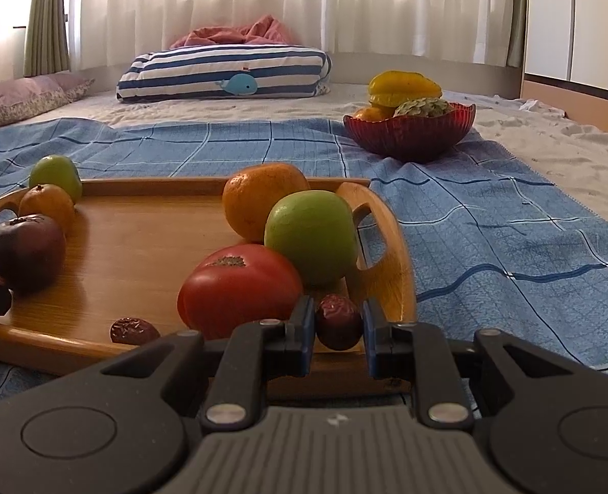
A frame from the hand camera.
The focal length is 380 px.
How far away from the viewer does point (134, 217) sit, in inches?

That's 12.8 in.

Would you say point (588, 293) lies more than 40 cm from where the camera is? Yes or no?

No

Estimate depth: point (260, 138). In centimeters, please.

59.4 cm.

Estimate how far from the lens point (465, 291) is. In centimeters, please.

Around 22.5 cm.

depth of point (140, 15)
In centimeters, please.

139.7 cm from the camera.

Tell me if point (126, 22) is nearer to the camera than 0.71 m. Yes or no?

No

